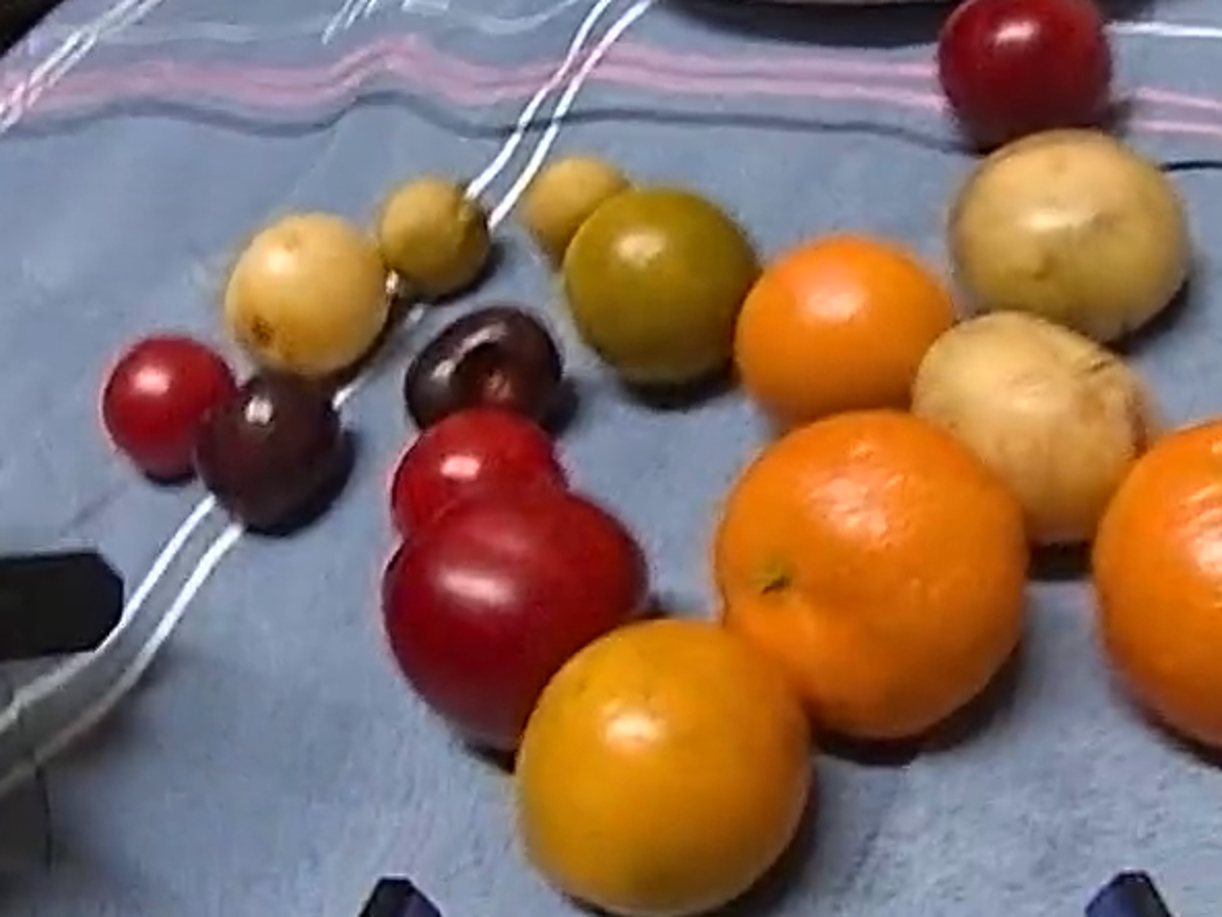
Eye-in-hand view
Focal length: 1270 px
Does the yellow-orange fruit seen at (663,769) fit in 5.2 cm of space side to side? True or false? True
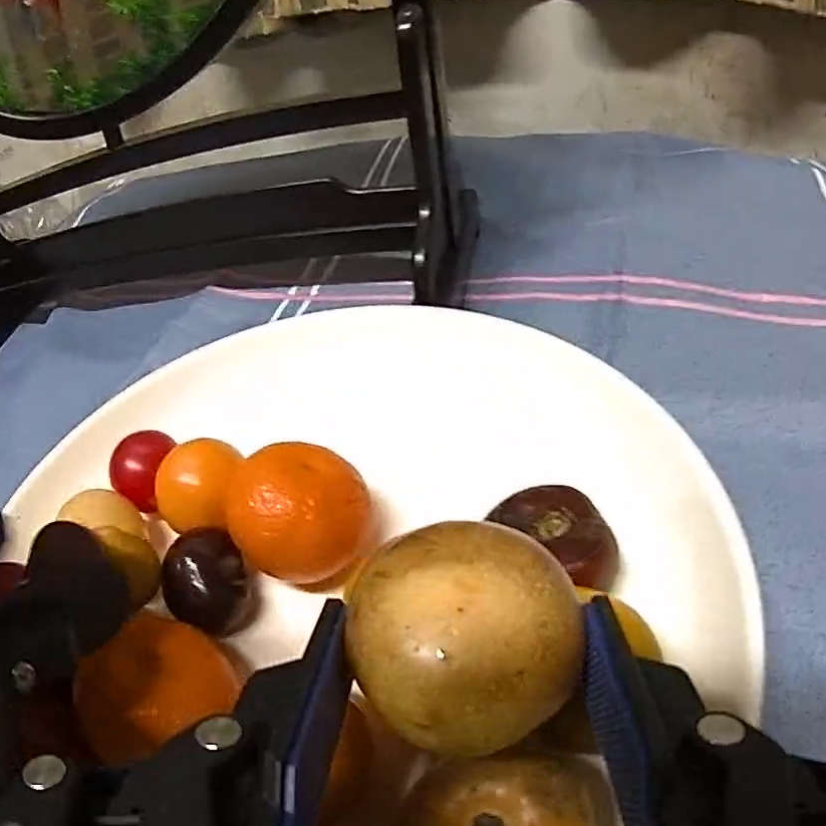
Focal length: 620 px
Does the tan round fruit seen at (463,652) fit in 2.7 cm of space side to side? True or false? False
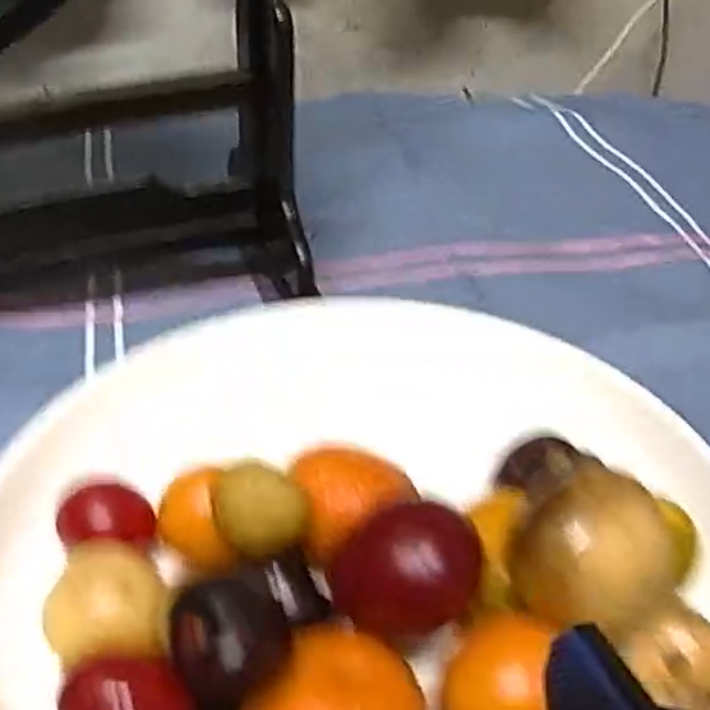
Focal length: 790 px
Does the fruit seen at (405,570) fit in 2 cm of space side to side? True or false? False
